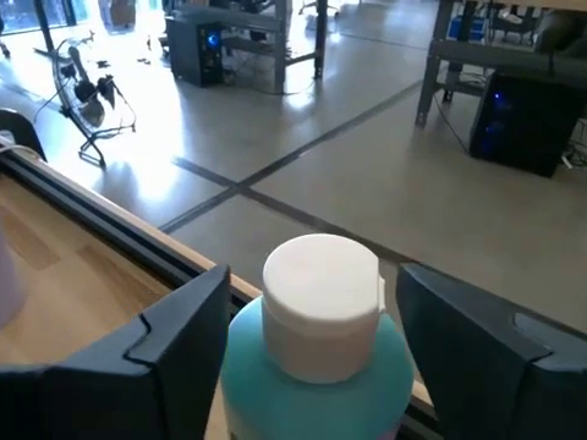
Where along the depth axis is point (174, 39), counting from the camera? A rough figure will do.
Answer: 126 in.
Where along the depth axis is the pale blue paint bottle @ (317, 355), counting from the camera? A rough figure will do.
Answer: 3 in.
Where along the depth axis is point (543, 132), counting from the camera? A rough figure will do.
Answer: 83 in.
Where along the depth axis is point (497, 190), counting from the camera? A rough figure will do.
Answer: 82 in.
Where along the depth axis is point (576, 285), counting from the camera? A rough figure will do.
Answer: 60 in.
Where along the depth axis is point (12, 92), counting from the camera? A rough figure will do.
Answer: 122 in.
